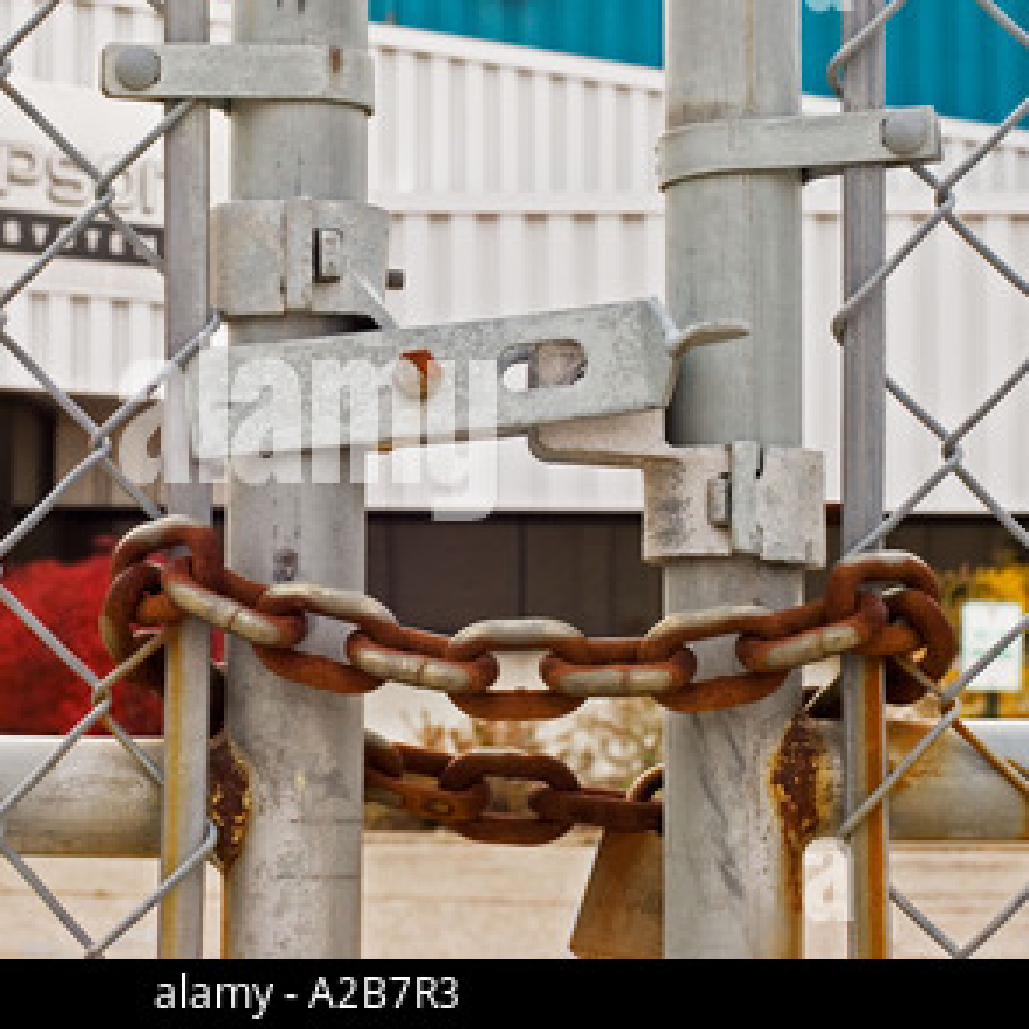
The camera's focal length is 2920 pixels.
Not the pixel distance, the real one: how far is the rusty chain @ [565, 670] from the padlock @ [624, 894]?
15.7 cm.
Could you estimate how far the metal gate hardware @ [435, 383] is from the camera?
98.2 cm.
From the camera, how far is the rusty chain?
95.1 cm.
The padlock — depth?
107.5 cm.
